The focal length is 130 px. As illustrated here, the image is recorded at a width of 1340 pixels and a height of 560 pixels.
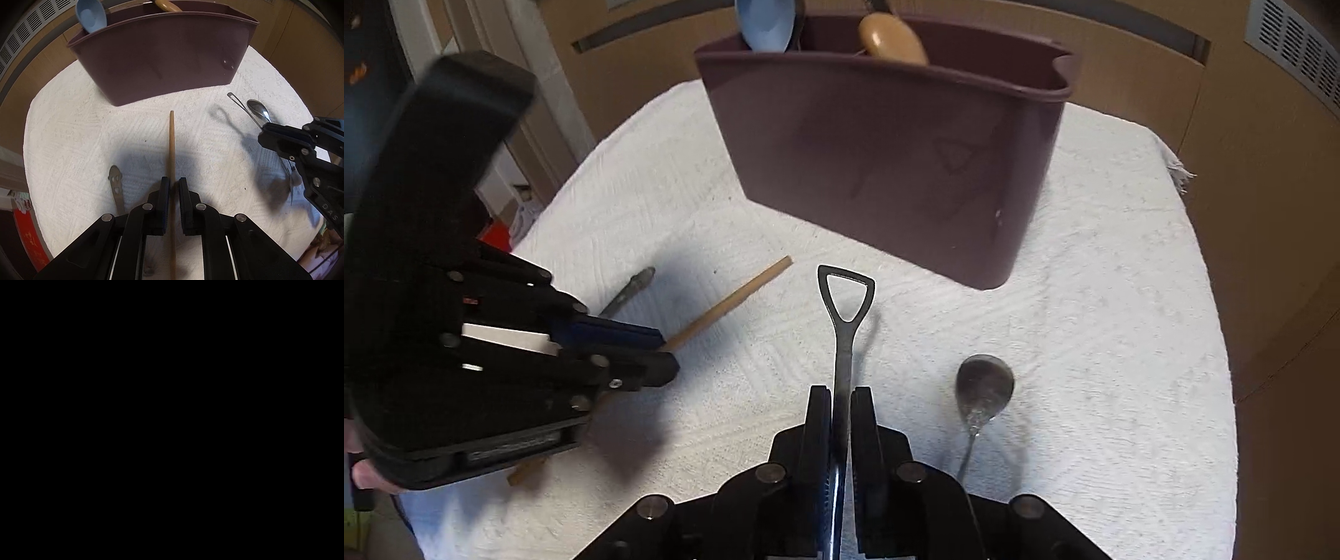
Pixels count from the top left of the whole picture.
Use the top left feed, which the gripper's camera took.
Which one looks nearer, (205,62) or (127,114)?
(205,62)

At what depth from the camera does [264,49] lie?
45.9 centimetres

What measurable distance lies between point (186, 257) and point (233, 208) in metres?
0.072

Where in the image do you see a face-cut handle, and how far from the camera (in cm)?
(116, 185), 12.5 cm

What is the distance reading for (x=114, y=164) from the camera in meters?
0.133

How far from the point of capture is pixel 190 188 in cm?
12.4

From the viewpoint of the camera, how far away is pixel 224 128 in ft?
0.465

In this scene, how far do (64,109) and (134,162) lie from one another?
0.528 ft

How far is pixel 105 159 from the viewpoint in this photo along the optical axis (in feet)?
0.442

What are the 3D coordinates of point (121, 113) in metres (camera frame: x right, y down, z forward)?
(-0.063, -0.040, 0.152)

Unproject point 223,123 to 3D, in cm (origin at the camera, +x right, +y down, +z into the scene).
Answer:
(6.0, -2.6, 14.4)

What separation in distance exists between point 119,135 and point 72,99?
128 millimetres

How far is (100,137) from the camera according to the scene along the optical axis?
143 millimetres

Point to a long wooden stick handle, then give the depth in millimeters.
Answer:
(171, 140), 139 millimeters

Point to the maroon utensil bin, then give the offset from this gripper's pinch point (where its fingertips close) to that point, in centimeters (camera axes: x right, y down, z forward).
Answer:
(163, 65), offset (-0.8, -11.4, -1.9)

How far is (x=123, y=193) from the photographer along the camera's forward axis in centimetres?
12.3

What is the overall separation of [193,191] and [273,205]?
0.104 m

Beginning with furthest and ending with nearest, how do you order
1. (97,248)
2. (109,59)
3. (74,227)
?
(74,227), (109,59), (97,248)

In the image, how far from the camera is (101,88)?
0.120 meters

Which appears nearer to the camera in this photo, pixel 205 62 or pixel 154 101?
pixel 205 62

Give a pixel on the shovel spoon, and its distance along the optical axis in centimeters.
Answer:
(238, 103), 15.2 centimeters
